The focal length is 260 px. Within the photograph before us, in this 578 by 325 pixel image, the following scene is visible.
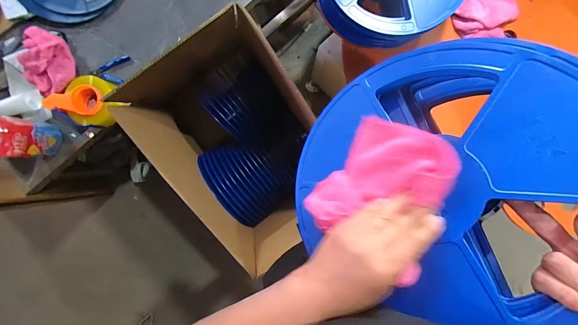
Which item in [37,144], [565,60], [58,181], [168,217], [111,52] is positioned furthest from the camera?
[168,217]

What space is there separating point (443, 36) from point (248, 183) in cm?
69.9

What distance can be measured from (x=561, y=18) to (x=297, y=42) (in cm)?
85.3

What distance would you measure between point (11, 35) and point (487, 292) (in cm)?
113.5

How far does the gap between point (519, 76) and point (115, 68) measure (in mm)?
863

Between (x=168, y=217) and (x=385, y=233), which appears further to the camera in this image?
(x=168, y=217)

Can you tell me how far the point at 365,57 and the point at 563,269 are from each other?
1.985 feet

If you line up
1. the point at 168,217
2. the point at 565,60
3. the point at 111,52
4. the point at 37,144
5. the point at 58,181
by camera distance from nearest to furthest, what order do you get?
the point at 565,60 → the point at 37,144 → the point at 111,52 → the point at 58,181 → the point at 168,217

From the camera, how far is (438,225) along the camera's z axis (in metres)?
0.263

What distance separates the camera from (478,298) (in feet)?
0.840

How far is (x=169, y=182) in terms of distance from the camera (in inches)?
24.30

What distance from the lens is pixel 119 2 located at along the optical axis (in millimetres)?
736

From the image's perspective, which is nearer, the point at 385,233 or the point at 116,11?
the point at 385,233

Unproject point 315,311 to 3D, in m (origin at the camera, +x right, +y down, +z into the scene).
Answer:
(0.025, 0.139, 0.247)

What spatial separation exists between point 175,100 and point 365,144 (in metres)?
0.787

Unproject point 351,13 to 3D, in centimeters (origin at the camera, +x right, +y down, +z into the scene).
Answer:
(13.4, -31.8, 56.6)

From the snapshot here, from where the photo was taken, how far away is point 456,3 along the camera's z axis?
0.568 meters

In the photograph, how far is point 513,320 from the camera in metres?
0.241

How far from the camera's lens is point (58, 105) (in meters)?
0.665

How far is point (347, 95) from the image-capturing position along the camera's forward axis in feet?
1.126

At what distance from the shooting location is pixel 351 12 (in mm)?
565

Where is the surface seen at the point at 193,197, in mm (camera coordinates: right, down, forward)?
(-249, 91, 691)

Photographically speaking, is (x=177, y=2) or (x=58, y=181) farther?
(x=58, y=181)
